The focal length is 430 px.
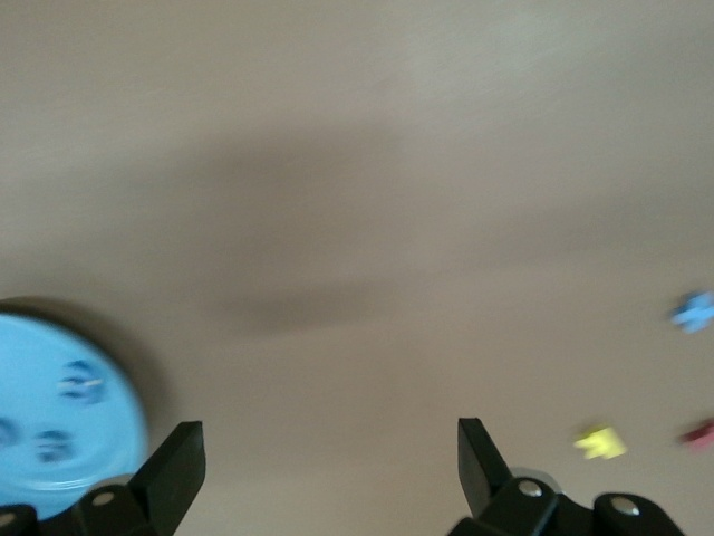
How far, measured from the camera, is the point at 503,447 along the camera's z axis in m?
0.37

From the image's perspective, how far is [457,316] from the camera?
329mm

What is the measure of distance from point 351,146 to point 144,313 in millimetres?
201

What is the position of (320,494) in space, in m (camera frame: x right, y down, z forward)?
(-0.035, 0.204, 0.390)

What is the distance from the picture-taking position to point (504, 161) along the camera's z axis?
290 mm

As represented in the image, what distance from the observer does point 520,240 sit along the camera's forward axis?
0.31m

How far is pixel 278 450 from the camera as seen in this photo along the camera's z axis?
1.224 ft

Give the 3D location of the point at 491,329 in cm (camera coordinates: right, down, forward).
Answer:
(10.2, 4.6, 33.3)

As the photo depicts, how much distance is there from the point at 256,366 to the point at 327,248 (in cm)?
11.5

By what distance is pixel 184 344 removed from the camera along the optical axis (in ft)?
1.11

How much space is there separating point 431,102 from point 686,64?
161 mm

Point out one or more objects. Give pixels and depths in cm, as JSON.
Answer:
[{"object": "loose blue letter", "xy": [693, 310], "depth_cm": 32.0}, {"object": "blue plate", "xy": [56, 447], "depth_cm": 36.2}, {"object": "yellow letter", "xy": [600, 443], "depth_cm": 36.4}]

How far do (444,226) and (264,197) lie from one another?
0.416ft

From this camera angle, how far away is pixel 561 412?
35.9 cm

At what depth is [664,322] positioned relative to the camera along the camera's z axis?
0.33m

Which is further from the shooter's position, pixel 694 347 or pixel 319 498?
pixel 319 498

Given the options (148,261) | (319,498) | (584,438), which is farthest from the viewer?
(319,498)

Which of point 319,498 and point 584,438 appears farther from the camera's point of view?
point 319,498
